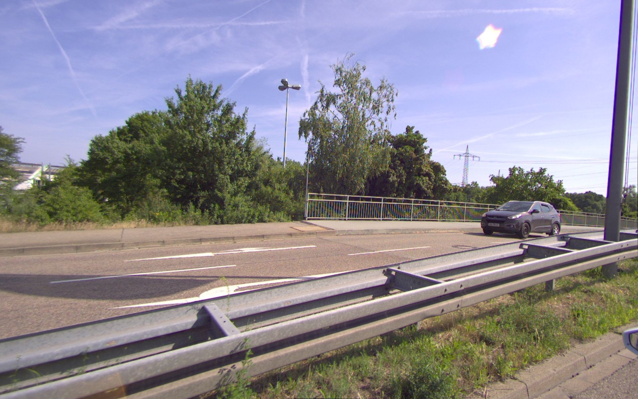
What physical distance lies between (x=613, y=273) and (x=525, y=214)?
32.3 ft

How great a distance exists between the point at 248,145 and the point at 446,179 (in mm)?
12441

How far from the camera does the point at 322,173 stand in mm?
17817

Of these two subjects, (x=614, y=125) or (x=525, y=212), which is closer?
(x=614, y=125)

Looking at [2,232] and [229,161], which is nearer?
[2,232]

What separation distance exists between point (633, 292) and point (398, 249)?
15.4 ft

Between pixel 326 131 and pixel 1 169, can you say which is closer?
pixel 326 131

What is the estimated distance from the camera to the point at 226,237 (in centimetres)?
1027

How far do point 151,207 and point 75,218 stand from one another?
2.91 metres

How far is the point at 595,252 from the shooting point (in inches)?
190

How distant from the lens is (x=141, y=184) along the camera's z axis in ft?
54.8

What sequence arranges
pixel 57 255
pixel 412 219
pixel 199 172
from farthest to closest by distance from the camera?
pixel 412 219 > pixel 199 172 > pixel 57 255

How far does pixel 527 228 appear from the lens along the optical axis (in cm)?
1452

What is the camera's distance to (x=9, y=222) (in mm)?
10099

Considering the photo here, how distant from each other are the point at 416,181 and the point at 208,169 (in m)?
11.6

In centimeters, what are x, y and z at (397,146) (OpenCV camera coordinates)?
(440, -310, 1895)

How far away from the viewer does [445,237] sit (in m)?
11.7

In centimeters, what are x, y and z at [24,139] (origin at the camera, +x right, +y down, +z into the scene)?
(-1994, -400, 2197)

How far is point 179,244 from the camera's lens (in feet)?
30.2

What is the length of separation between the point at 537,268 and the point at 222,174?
12.5 m

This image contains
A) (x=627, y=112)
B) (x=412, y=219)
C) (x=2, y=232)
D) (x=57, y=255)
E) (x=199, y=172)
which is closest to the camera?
(x=627, y=112)

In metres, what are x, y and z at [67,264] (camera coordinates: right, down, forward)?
(-5.09, 1.22, 6.56)

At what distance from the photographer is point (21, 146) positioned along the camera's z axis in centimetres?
2243
